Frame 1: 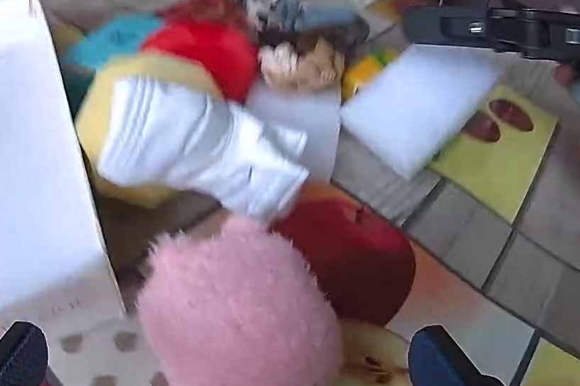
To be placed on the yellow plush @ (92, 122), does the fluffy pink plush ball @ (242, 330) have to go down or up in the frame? Up
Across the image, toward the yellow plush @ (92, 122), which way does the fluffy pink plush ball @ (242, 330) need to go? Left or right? Left
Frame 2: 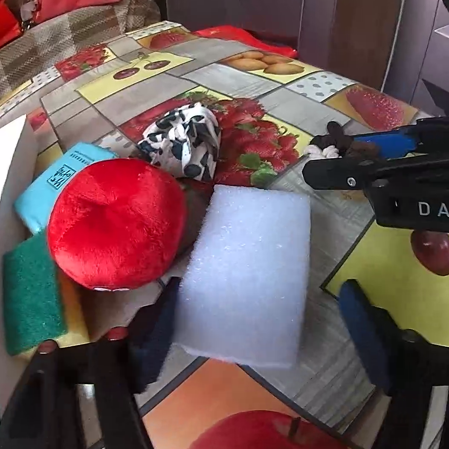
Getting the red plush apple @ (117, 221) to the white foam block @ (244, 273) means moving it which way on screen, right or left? Right
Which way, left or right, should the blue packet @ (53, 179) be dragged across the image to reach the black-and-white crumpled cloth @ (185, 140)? Right
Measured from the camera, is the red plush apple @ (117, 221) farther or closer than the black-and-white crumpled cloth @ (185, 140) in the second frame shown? Closer
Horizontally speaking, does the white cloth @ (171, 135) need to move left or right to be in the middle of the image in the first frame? Right
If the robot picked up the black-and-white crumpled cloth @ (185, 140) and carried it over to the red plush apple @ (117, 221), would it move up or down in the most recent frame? Down
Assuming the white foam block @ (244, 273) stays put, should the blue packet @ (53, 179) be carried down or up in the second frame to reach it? Down
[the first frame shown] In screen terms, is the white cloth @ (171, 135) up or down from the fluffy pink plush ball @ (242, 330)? Up
